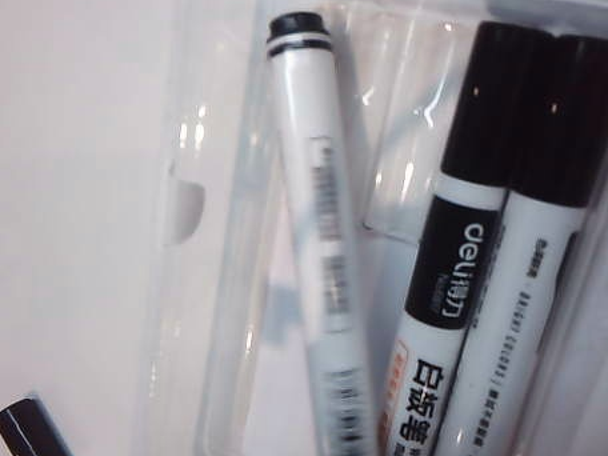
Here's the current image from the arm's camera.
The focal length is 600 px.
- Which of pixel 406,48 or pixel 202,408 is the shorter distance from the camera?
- Pixel 406,48.
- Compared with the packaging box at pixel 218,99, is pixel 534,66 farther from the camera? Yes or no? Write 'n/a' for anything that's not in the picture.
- No.
